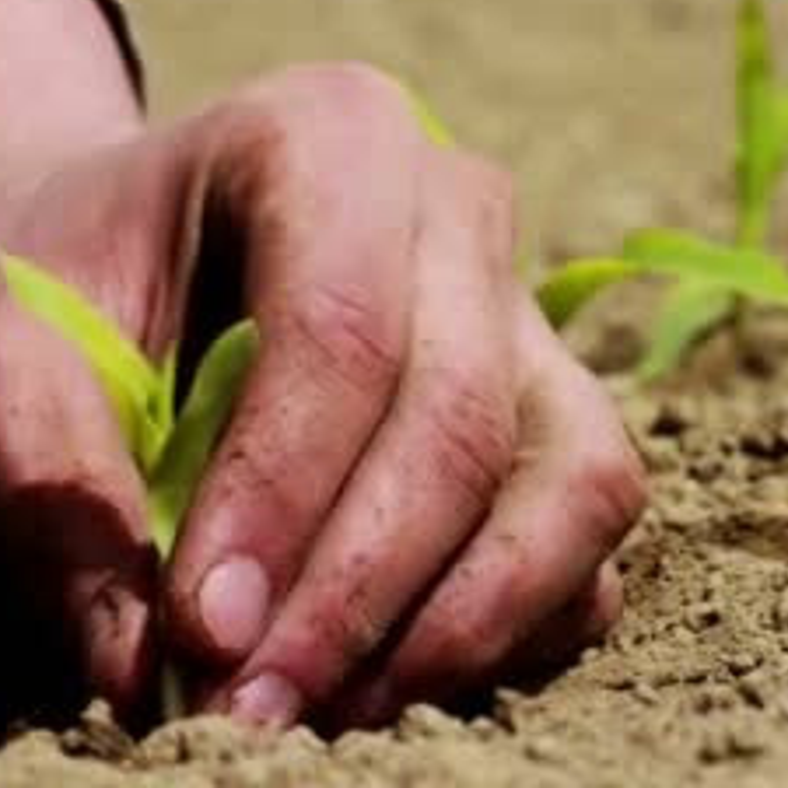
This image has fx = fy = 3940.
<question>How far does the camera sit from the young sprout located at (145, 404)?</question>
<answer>56.1 cm</answer>
